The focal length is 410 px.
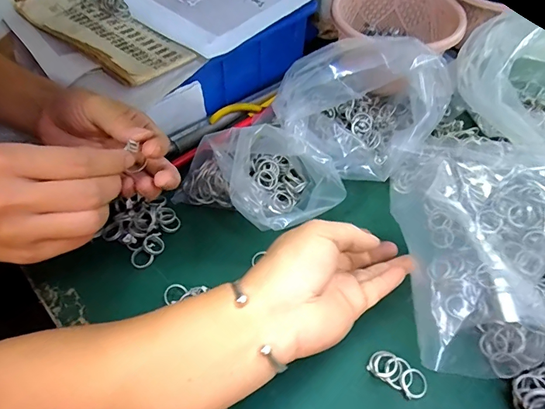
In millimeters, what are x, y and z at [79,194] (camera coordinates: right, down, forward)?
(-111, -6, 234)

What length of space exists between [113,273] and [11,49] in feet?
0.855

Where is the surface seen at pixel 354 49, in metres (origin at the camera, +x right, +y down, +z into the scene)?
(0.078, -0.148, 0.390)

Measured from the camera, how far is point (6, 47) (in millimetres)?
423

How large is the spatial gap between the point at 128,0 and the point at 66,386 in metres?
0.388

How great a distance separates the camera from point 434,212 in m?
0.401

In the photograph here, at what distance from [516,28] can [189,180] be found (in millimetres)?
336

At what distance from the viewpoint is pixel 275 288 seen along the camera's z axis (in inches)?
9.22

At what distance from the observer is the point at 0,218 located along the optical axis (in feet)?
0.735

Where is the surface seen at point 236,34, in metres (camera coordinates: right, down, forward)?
(-0.036, -0.171, 0.411)

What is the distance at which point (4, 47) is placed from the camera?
42.0 cm

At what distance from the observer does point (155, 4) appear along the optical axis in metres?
0.441

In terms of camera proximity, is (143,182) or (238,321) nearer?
(238,321)

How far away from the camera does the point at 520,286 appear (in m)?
0.326

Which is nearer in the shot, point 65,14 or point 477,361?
point 477,361

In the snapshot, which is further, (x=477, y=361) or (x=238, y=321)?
(x=477, y=361)

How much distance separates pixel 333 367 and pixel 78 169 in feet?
0.764

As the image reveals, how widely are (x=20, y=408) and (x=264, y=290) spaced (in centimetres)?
14.1

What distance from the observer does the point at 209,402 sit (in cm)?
22.5

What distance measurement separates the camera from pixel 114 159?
0.832 feet

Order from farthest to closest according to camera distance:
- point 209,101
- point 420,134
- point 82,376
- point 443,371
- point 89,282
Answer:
point 209,101 → point 420,134 → point 89,282 → point 443,371 → point 82,376

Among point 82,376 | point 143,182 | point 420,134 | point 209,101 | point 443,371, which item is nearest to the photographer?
point 82,376

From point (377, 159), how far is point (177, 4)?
27.2 centimetres
